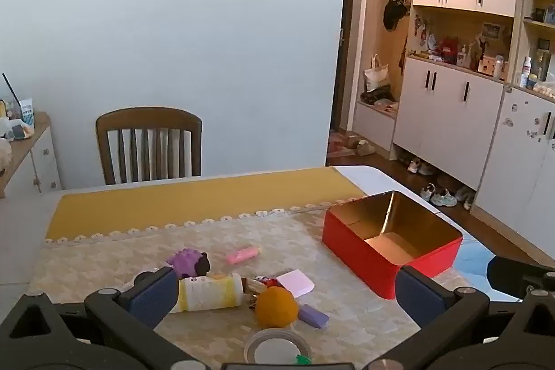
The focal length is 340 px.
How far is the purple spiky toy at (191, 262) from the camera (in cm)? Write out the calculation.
Physical size ≈ 5.7 cm
Opposite edges: (169, 265), (209, 260)
Apparent size = sqrt((209 - 169)^2 + (265 - 260)^2) = 40 px
Distance = focal length * physical size / apparent size = 340 * 5.7 / 40 = 48.5 cm
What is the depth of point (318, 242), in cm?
57.8
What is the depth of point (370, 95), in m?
3.155
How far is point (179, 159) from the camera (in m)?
1.247
